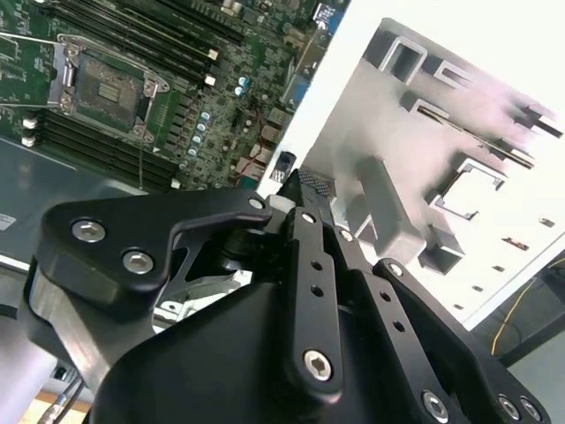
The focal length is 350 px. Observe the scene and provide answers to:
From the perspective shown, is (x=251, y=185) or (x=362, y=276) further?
(x=251, y=185)

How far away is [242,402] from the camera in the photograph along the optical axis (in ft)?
0.197

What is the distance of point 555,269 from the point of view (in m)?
1.461

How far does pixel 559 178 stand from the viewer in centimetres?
38.2

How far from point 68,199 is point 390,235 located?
0.294 m

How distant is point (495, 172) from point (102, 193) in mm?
407

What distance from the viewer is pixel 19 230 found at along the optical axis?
0.904 ft

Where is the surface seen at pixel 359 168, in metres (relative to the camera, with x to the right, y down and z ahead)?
(0.084, -0.044, 0.377)

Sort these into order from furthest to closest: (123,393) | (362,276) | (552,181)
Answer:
(552,181) → (362,276) → (123,393)

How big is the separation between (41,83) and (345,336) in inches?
14.78

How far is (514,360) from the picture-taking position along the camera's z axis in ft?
5.771

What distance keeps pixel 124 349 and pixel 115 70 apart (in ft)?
1.040

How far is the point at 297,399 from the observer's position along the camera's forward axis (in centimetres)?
6.1

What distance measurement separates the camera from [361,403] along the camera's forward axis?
0.227 ft

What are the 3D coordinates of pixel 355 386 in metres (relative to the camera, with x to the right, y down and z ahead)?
(0.015, 0.037, 0.072)

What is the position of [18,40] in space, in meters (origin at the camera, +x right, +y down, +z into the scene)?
(-0.234, -0.151, 0.309)

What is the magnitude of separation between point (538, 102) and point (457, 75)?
97 mm

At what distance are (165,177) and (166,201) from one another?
29.5 cm

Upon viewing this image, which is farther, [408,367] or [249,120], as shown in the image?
[249,120]

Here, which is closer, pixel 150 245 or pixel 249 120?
pixel 150 245

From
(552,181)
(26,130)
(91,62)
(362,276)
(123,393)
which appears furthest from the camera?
(552,181)

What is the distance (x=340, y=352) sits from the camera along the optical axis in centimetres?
7.1

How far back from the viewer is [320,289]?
89 millimetres
